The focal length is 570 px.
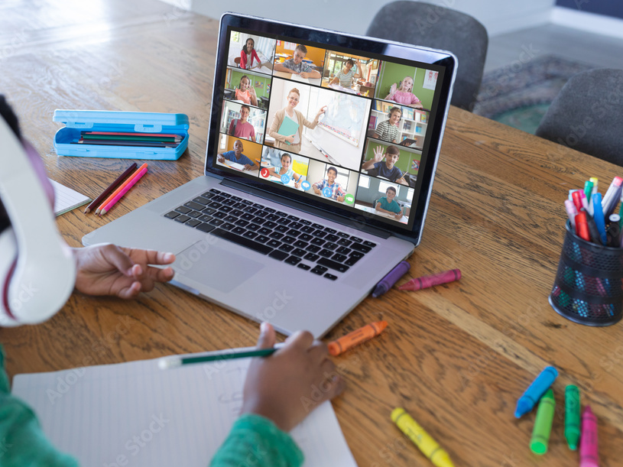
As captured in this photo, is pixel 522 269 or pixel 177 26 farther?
pixel 177 26

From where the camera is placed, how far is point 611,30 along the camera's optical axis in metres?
4.86

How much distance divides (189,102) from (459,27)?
816 millimetres

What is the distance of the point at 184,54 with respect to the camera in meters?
1.63

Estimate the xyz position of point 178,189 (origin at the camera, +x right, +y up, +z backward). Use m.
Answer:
(-0.23, 0.08, -0.98)

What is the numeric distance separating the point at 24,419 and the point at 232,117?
617mm

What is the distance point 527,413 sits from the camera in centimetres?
62

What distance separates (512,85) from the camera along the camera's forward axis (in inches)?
142

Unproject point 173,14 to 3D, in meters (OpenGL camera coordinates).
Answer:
(-0.48, 0.76, -1.96)

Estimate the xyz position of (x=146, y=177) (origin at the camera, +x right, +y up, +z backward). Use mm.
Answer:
(-307, 104, -1043)

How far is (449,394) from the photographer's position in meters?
0.63

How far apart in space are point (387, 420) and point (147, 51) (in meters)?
1.38

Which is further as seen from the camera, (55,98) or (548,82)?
(548,82)

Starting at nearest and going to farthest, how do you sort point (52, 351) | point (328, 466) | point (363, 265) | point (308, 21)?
point (328, 466) < point (52, 351) < point (363, 265) < point (308, 21)

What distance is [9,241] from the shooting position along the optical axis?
1.43 ft

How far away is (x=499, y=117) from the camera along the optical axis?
3.15 metres

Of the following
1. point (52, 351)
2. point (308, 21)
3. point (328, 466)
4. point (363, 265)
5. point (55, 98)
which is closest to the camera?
point (328, 466)

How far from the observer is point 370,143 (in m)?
0.86

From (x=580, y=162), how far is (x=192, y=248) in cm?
80

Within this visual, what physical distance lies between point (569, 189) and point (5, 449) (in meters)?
0.98

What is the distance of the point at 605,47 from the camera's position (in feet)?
15.0

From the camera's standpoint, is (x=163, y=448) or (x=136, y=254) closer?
(x=163, y=448)

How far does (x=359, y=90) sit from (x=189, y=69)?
0.82m
